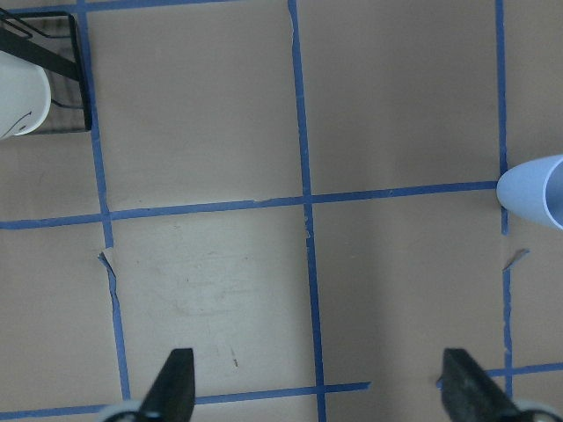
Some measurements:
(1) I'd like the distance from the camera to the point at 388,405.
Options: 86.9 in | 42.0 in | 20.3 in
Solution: 20.3 in
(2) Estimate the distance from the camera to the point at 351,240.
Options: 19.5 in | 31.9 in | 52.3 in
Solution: 19.5 in
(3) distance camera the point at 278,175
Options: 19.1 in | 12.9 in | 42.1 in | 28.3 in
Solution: 19.1 in
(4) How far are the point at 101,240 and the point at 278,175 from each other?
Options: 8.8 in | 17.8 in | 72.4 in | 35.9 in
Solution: 8.8 in
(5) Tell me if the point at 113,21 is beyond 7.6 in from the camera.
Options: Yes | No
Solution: Yes
